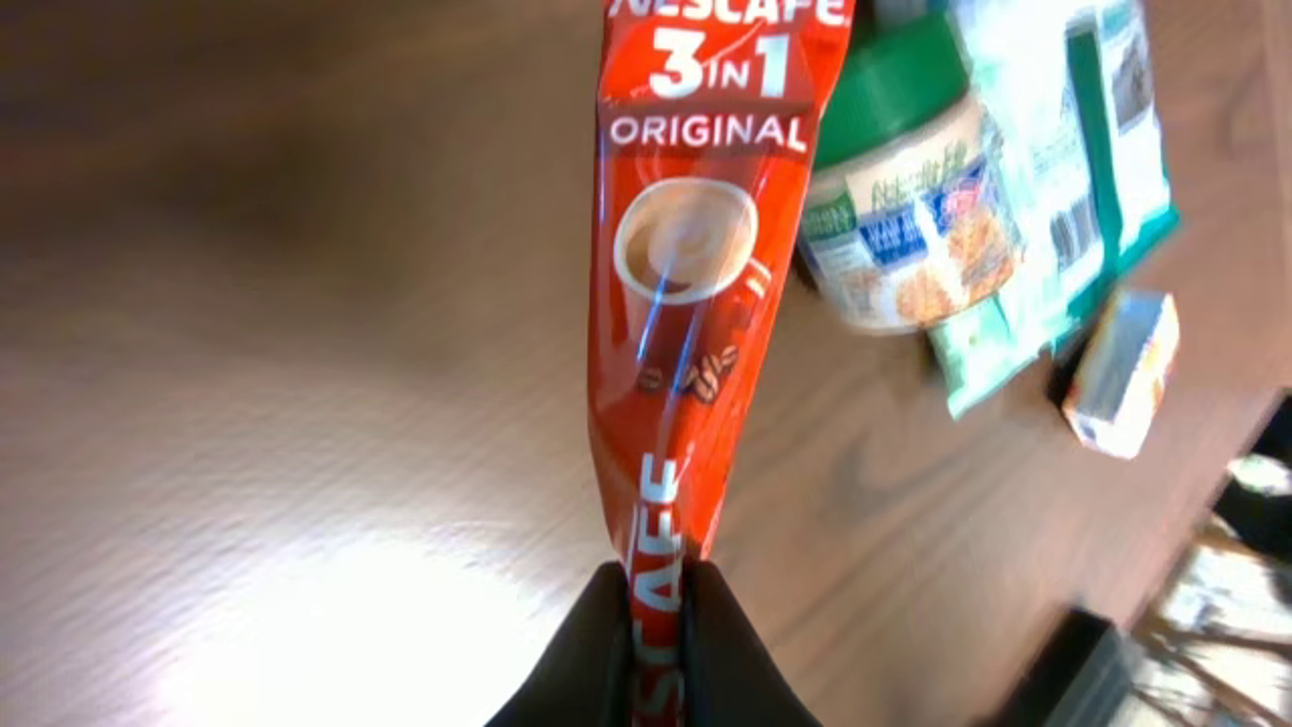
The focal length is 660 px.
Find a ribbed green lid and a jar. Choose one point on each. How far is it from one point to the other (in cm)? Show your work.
Ribbed green lid: at (903, 77), depth ≈ 17.5 cm
Jar: at (909, 235), depth ≈ 18.9 cm
Offset in the image plane ≈ 4.0 cm
Depth offset = 18.9 − 17.5 = 1.4 cm
Distance = √(offset in the image plane² + depth offset²) = √(4.0² + 1.4²) = 4.2 cm
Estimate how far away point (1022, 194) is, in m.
0.29
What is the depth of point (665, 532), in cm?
7.7
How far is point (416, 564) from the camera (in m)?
0.18
